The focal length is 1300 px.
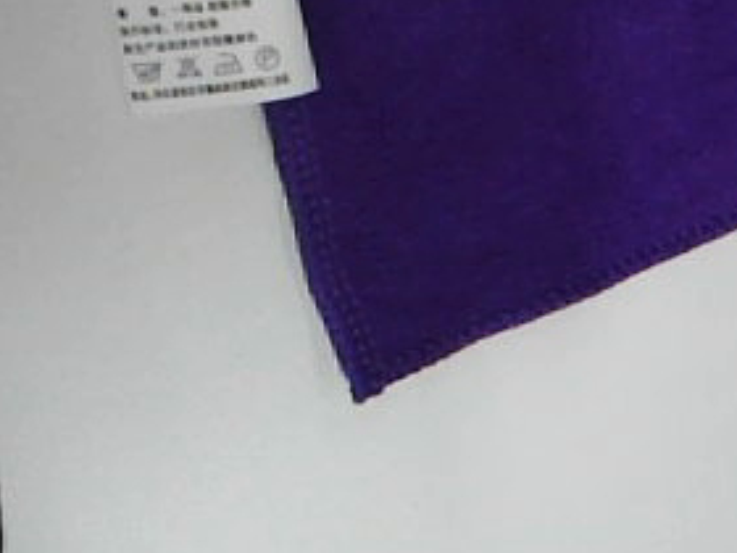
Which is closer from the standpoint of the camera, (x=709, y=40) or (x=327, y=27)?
(x=327, y=27)

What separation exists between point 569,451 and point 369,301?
0.053 meters

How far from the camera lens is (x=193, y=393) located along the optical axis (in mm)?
216

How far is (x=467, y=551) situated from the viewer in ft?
0.796

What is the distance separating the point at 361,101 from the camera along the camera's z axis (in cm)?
21.4

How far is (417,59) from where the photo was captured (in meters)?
0.215

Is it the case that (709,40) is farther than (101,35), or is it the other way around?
(709,40)

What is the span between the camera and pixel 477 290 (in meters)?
0.230

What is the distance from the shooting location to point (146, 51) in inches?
7.85

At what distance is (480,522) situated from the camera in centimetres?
24.2

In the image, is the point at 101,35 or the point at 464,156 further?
the point at 464,156

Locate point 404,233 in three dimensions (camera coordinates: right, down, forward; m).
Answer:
(0.006, -0.007, 0.222)

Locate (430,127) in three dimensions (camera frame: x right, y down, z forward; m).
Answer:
(0.010, -0.025, 0.219)

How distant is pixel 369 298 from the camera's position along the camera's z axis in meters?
0.223

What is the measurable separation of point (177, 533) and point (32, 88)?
0.075m

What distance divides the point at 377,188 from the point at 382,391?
0.114ft

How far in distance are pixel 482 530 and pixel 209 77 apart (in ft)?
0.322

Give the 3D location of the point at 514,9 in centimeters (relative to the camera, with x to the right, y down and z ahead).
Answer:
(2.5, -4.6, 22.0)

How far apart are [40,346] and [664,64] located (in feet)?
0.387

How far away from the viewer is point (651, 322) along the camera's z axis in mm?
247
